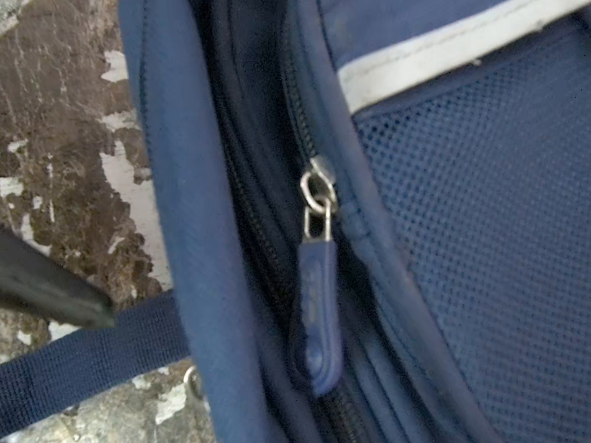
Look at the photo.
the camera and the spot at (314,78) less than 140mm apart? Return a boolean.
True
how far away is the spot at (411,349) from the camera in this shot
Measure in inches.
The spot at (411,349) sits about 3.4in away.
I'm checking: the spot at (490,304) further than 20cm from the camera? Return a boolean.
False
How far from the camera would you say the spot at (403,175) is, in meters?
Its depth is about 0.088m.
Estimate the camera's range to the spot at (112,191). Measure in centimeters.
17.6cm or so.
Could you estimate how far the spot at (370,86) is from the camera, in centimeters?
Around 8.8cm.
